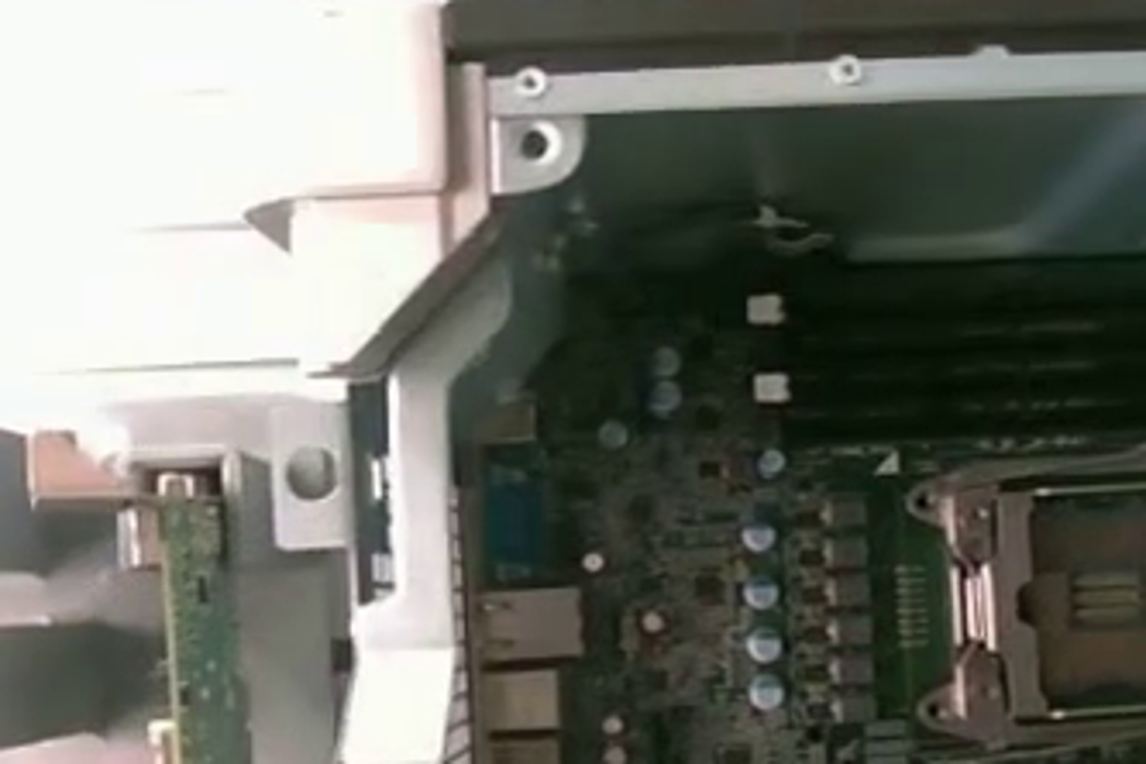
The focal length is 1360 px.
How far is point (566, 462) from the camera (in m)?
0.360
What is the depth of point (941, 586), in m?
0.362
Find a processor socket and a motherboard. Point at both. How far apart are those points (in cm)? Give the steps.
Processor socket: pixel (1109, 573), depth ~ 36.1 cm
Motherboard: pixel (979, 648), depth ~ 35.8 cm
Gap across the image ~ 4.1 cm
Depth gap = 36.1 - 35.8 = 0.3 cm
Total distance = sqrt(gap across the image**2 + depth gap**2) = sqrt(4.1**2 + 0.3**2) = 4.1 cm
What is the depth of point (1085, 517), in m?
0.361
